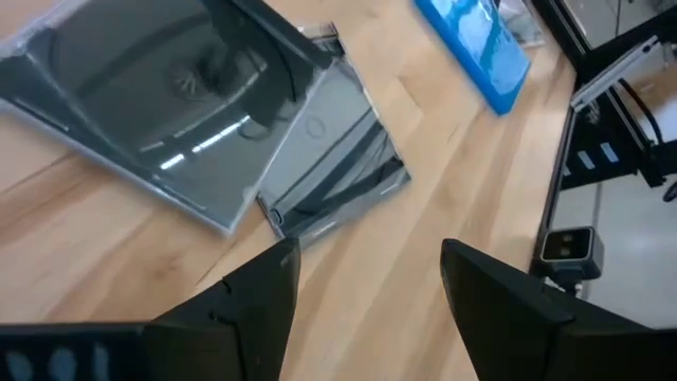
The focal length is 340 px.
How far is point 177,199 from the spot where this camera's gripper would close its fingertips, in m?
0.122

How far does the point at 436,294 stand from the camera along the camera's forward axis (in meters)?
0.278

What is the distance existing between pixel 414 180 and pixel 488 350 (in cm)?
22.8

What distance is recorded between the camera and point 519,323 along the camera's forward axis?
68 mm

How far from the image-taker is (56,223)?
154 mm

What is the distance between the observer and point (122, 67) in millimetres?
182

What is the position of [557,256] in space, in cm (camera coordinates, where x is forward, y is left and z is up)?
(33.2, -21.2, -6.1)

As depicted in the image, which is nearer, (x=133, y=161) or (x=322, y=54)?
(x=133, y=161)

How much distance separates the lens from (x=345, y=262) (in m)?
0.242

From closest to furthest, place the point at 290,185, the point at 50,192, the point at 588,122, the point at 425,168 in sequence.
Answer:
the point at 50,192 → the point at 290,185 → the point at 425,168 → the point at 588,122

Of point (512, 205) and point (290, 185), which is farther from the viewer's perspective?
point (512, 205)

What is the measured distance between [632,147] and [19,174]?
0.860m

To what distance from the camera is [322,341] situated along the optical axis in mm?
218

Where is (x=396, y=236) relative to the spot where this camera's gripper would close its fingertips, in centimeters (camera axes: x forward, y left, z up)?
(16.3, -3.3, -1.5)

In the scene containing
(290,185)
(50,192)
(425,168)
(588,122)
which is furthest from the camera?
(588,122)

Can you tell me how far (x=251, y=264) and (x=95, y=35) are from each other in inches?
6.91

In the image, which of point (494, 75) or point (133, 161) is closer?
point (133, 161)

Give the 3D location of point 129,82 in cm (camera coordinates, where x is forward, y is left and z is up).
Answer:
(18.4, 11.5, 6.1)

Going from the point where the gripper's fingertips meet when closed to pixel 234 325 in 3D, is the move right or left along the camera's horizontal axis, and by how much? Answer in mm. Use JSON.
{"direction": "left", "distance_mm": 28}

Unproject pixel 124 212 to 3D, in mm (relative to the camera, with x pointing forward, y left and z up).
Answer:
(171, 110, -9)

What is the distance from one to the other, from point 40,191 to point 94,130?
0.036 metres

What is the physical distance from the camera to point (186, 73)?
0.658ft

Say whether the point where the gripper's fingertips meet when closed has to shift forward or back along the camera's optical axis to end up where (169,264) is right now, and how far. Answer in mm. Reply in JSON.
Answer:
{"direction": "forward", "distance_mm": 70}

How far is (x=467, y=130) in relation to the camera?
1.203 feet

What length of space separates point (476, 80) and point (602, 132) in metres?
0.430

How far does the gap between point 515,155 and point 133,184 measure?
1.280ft

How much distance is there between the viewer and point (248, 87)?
0.222 meters
